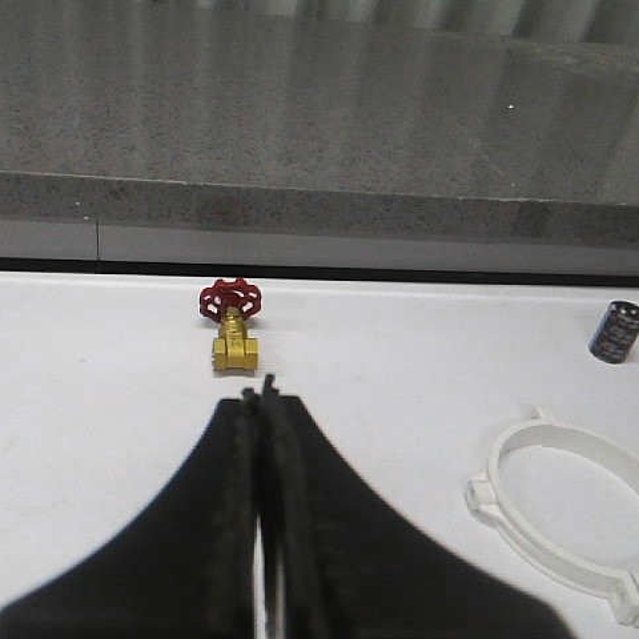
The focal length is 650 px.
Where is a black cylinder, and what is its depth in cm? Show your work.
Pixel: (625, 318)
Opposite edges: (602, 360), (633, 304)
Apparent size = √((633 − 602)² + (360 − 304)²) = 64 px
Actual size ≈ 5.4 cm
Distance from the camera = focal length × actual size ÷ apparent size = 650 × 5.4 ÷ 64 = 54.8 cm
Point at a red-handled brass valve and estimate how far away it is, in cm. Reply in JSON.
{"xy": [229, 302], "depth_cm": 53.1}
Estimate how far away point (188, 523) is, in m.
0.08
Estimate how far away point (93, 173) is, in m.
0.54
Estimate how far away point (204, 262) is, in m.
0.61
